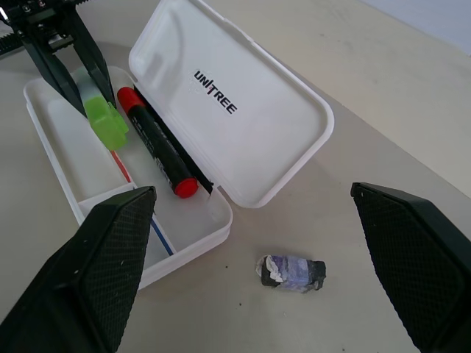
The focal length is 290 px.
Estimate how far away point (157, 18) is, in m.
0.242
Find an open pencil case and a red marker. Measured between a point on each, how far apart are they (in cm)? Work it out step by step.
Open pencil case: at (243, 140), depth ≈ 19.3 cm
Red marker: at (156, 140), depth ≈ 21.0 cm
Offset across the image ≈ 6.2 cm
Depth offset = 21.0 - 19.3 = 1.7 cm
Distance = sqrt(offset across the image^2 + depth offset^2) = sqrt(6.2^2 + 1.7^2) = 6.4 cm
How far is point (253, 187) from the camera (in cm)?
18.5
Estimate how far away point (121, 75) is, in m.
0.269
